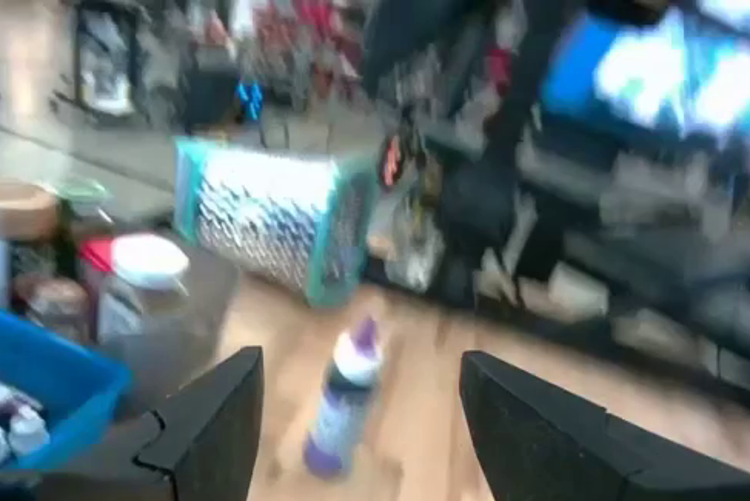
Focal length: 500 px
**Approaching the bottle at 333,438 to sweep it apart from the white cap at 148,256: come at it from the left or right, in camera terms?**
Left

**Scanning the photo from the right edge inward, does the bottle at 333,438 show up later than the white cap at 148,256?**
No

